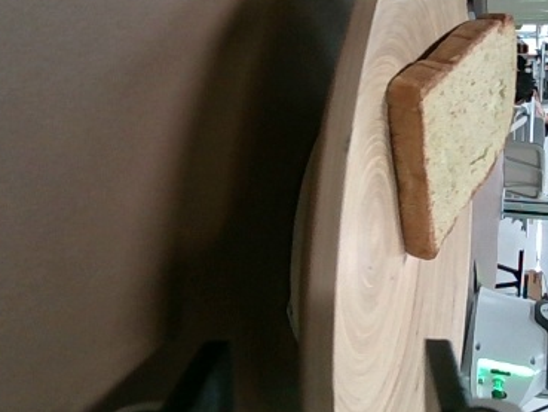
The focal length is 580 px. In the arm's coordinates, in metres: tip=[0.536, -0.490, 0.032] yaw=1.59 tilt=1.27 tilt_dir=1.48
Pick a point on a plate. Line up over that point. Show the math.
Plate: at (372, 235)
Where the gripper would land: (326, 368)
Error right in the picture ≈ 0.038 m
Error up in the picture ≈ 0.027 m
Picture right, in the arm's axes = (cos(yaw), sin(yaw)) = (cos(1.59), sin(1.59)) = (-0.019, 1.000)
Picture up, in the arm's axes = (-sin(yaw), cos(yaw)) = (-1.000, -0.019)
Move = error right · picture right + error up · picture up = 0.038 · (-0.019, 1.000) + 0.027 · (-1.000, -0.019) = (-0.028, 0.037) m
Goal = tip + move = (0.536, -0.490) + (-0.028, 0.037) = (0.508, -0.453) m
Length of the move = √((-0.028)² + 0.037²) = 0.046 m
Already lined up (within 0.02 m)? 0.046 ≥ 0.02, so no
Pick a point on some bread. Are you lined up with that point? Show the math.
Bread: at (455, 130)
Where the gripper would land: (326, 368)
Error right in the picture ≈ 0.090 m
Error up in the picture ≈ 0.055 m
Picture right, in the arm's axes = (cos(yaw), sin(yaw)) = (cos(1.59), sin(1.59)) = (-0.019, 1.000)
Picture up, in the arm's axes = (-sin(yaw), cos(yaw)) = (-1.000, -0.019)
Move = error right · picture right + error up · picture up = 0.090 · (-0.019, 1.000) + 0.055 · (-1.000, -0.019) = (-0.057, 0.089) m
Goal = tip + move = (0.536, -0.490) + (-0.057, 0.089) = (0.479, -0.401) m
Length of the move = √((-0.057)² + 0.089²) = 0.106 m
Lined up (within 0.02 m)? 0.106 ≥ 0.02, so no
